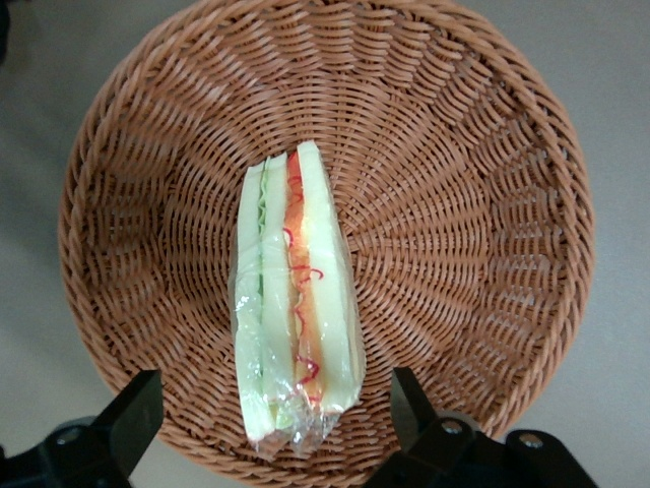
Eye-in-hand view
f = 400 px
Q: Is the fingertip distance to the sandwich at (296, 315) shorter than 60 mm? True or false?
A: true
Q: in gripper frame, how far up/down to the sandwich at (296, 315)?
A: up by 22 mm
